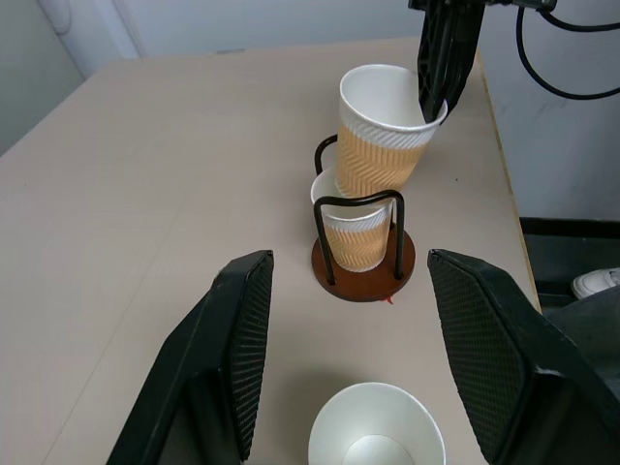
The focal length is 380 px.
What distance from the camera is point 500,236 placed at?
14.92 inches

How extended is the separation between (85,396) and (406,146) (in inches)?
13.24

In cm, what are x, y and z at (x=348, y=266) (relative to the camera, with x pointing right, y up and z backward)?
(3.6, -3.0, -36.0)

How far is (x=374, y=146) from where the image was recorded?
0.830ft

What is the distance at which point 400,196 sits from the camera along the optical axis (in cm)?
28.8

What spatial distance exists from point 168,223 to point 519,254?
1.256 feet

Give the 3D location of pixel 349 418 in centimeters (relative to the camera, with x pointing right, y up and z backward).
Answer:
(2.5, -11.9, -24.6)

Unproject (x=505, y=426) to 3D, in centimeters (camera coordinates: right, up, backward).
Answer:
(3.4, -3.3, -6.5)

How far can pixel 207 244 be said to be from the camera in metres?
0.42

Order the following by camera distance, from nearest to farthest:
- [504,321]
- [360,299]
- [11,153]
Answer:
[504,321] → [360,299] → [11,153]

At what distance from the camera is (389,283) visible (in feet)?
1.16

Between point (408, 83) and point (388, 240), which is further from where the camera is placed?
point (388, 240)

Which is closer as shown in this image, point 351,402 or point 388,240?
point 351,402

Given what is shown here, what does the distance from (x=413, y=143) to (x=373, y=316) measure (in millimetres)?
162

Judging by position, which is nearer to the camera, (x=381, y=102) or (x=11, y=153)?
(x=381, y=102)

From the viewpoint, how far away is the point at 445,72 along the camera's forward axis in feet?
0.79

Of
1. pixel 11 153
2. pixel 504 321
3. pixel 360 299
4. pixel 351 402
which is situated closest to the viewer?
pixel 504 321

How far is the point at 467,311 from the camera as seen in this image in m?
0.08

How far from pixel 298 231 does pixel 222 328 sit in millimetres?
351

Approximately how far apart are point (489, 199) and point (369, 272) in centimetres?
16.4

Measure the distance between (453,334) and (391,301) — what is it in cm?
26.6

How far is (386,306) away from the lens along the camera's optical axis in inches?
13.61

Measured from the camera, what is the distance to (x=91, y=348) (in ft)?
1.18
